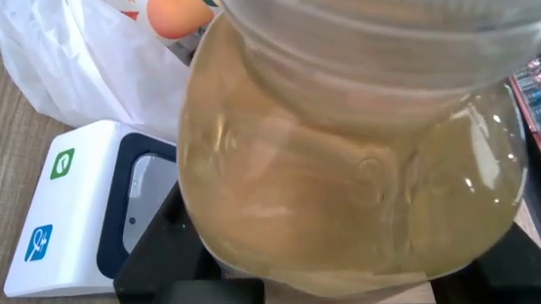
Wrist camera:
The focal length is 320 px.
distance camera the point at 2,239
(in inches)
7.4 in

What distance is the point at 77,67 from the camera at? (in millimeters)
197 mm

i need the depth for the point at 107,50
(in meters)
0.190 m

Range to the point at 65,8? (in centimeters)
20.0 cm

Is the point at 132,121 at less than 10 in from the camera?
yes

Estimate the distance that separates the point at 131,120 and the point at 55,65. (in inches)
2.3 in

